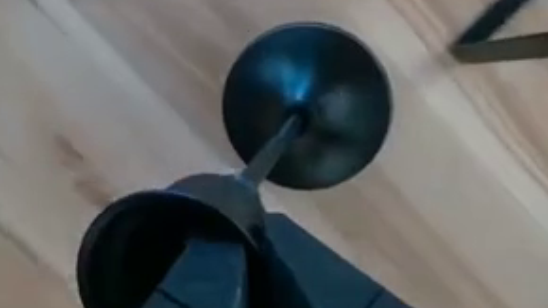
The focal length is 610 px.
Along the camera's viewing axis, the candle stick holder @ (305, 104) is 0.228 m out.
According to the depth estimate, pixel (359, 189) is 0.300 m from the camera.
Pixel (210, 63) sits 0.281 m from the camera.
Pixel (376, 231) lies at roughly 0.303 m from the camera.
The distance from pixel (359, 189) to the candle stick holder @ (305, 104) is 0.085 m.
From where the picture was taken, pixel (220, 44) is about 0.281 m away.
